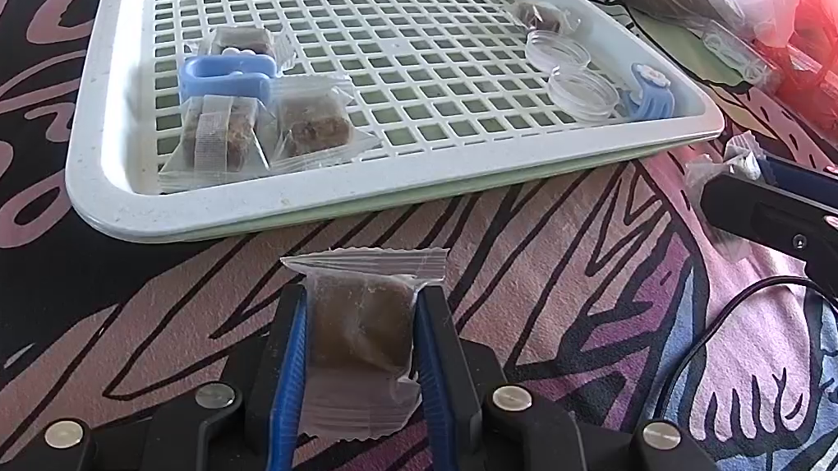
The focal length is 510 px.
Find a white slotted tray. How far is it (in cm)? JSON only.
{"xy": [412, 17], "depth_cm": 31.2}
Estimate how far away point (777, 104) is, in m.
0.33
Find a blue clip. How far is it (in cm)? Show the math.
Position in the image: (224, 72)
Endpoints: (178, 77), (273, 78)
Size in the image = sqrt((273 - 178)^2 + (78 - 77)^2) = 95 px
Actual size: about 4.0 cm
Depth = focal length * actual size / size in the image = 510 * 4.0 / 95 = 21.5 cm
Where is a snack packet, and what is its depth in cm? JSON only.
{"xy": [361, 392], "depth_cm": 11.3}
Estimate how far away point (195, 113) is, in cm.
18.1
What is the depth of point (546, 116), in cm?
24.2
